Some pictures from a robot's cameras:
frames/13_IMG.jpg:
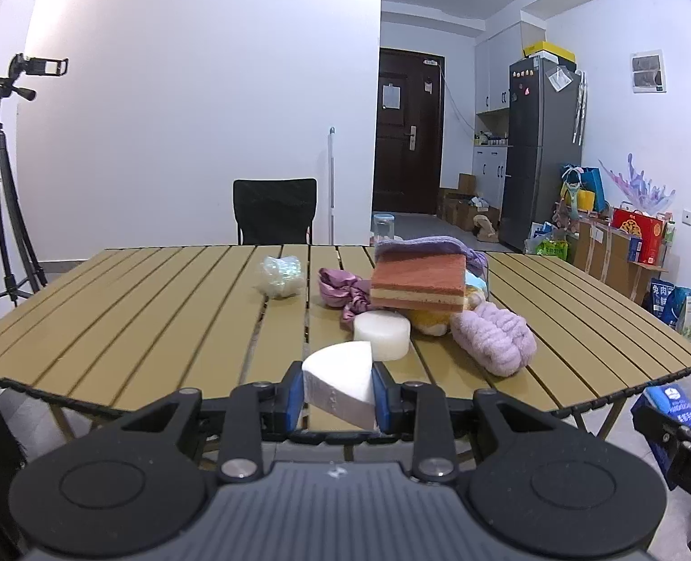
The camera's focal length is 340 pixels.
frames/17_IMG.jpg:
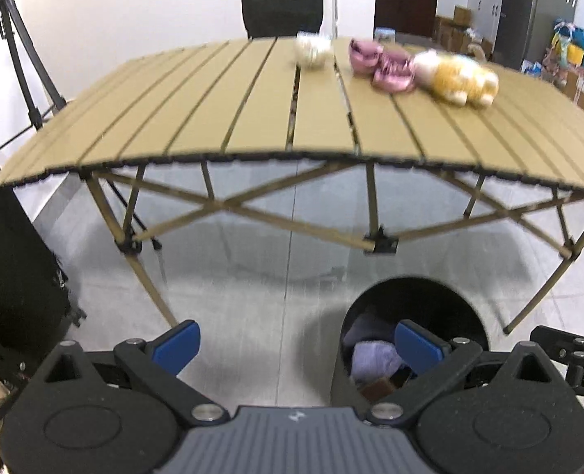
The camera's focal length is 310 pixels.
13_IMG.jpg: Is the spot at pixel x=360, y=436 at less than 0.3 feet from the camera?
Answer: nope
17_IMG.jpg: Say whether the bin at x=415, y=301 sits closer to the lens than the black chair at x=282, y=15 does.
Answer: yep
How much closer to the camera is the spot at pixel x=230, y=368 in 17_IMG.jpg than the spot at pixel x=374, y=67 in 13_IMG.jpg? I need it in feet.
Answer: 3.3
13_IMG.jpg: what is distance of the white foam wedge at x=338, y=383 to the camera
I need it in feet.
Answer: 0.4
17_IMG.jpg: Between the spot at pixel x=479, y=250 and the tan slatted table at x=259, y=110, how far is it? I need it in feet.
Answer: 2.5
